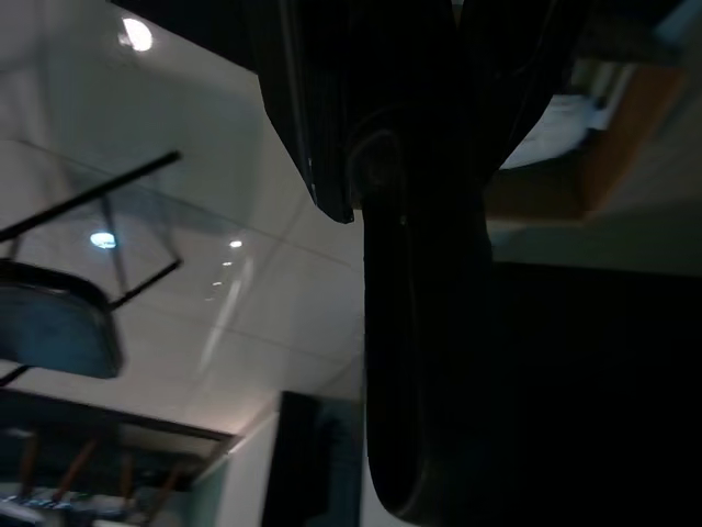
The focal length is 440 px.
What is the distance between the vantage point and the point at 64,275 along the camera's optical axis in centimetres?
77.3

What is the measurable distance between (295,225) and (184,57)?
45.5 centimetres

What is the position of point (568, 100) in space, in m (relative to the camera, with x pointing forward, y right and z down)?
(0.674, 0.339, -0.266)

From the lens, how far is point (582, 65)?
2.371ft

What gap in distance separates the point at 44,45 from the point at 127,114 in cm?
16.7

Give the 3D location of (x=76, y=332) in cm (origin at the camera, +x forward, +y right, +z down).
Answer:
(83.5, -53.2, 11.8)

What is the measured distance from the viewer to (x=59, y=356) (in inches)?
36.27

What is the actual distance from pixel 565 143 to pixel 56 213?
891 millimetres

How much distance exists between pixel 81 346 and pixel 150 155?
42.7 centimetres

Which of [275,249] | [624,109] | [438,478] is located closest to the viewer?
[438,478]

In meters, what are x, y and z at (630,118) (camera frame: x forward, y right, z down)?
(0.720, 0.465, -0.255)

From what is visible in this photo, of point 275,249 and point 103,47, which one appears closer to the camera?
point 103,47

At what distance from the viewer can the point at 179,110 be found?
0.865 m

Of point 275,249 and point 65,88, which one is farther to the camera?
point 275,249

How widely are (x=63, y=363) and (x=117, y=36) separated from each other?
0.685 metres

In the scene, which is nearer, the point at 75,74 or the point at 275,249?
the point at 75,74

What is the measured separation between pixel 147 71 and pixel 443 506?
0.927 meters

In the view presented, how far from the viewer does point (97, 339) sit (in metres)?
0.849

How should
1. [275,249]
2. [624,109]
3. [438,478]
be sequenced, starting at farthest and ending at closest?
1. [275,249]
2. [624,109]
3. [438,478]

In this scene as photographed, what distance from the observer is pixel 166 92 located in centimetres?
83.9

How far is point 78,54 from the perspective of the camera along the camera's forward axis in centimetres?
79.6

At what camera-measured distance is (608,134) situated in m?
0.764

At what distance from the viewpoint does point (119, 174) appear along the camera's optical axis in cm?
99.4
